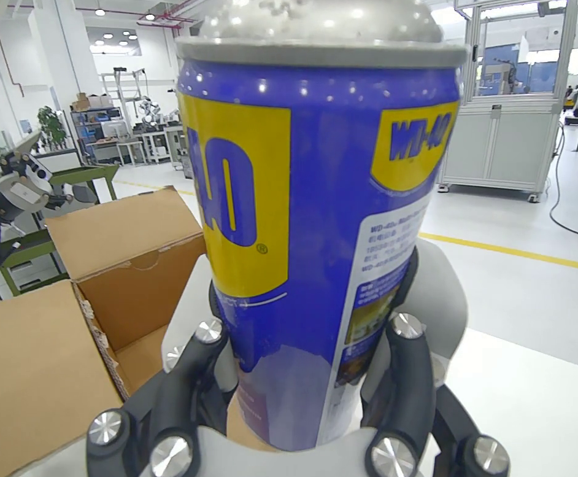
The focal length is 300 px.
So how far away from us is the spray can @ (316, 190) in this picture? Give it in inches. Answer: 2.2 in
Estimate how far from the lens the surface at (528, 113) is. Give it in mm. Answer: 2530 mm
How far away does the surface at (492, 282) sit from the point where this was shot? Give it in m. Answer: 1.611 m
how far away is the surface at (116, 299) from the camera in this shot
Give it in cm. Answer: 48.5 cm
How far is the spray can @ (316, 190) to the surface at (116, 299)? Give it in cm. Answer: 53.4 cm
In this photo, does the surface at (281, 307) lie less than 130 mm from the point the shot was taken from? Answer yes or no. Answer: yes
